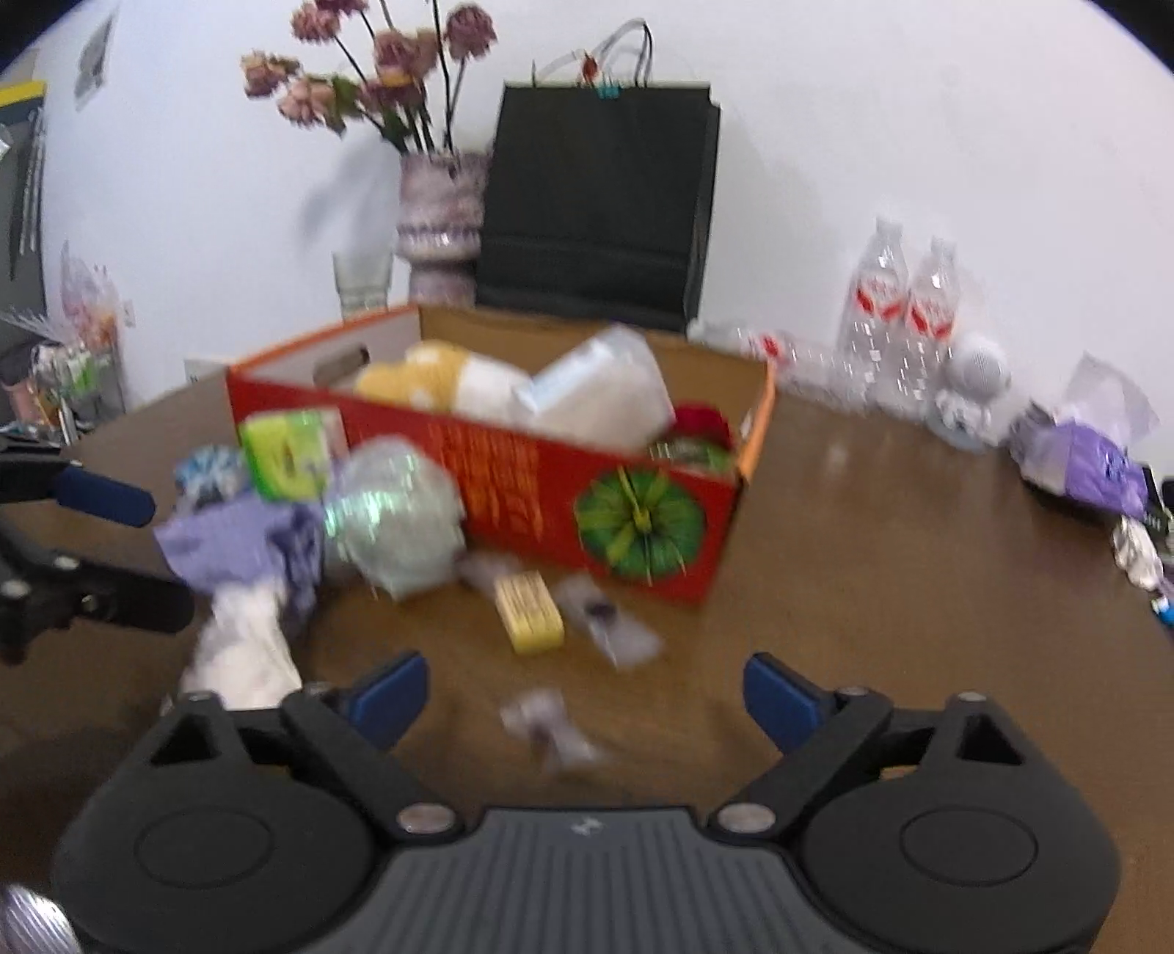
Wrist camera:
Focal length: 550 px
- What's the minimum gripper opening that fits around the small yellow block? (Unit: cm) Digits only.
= 2.3
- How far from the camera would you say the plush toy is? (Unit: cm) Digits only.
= 36.2
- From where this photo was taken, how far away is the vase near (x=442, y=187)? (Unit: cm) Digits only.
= 55.7
